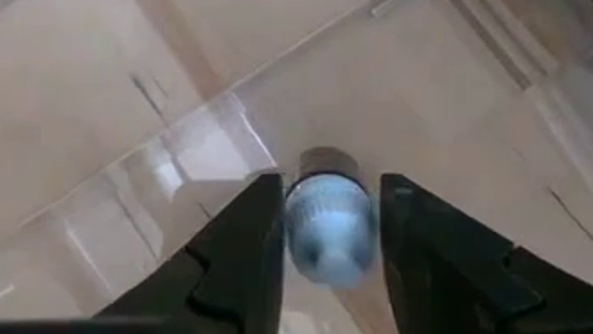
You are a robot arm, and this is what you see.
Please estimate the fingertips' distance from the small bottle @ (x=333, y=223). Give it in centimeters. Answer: Roughly 1.2 centimeters
